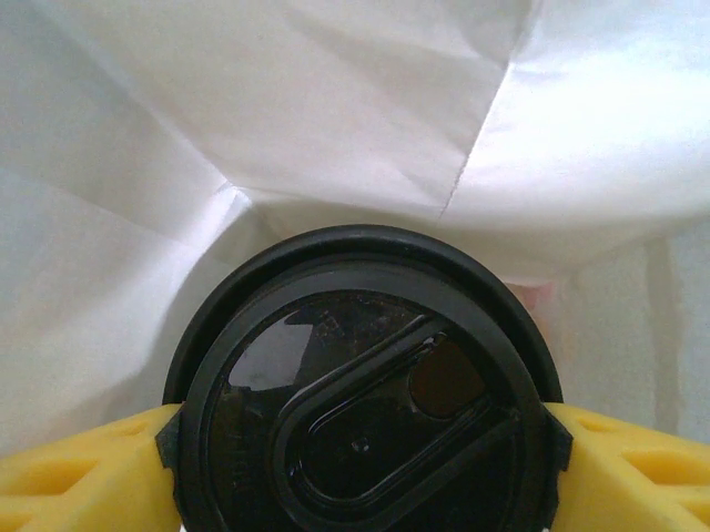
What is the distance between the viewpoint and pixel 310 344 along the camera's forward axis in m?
0.086

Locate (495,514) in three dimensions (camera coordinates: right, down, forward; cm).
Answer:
(2.7, 4.8, 8.3)

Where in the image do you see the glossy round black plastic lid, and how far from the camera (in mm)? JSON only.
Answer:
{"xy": [366, 420], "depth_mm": 86}

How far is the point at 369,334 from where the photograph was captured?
0.283 feet

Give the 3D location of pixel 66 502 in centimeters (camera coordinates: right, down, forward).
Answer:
(-3.9, 3.2, 5.7)

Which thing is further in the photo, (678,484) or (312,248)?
(312,248)

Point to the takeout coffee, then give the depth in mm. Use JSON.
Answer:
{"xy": [355, 333], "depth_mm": 86}

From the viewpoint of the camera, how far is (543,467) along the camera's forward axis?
0.085 m

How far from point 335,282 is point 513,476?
50mm

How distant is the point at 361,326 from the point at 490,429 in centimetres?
3.1

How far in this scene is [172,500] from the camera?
82 mm

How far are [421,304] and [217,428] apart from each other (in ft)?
0.151

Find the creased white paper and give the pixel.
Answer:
[334, 111]

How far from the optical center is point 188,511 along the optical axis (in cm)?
8.2

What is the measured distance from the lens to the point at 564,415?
83mm

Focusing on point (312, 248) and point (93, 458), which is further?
point (312, 248)

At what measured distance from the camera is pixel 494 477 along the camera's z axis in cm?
8.3

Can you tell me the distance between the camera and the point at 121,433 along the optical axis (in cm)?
7.8
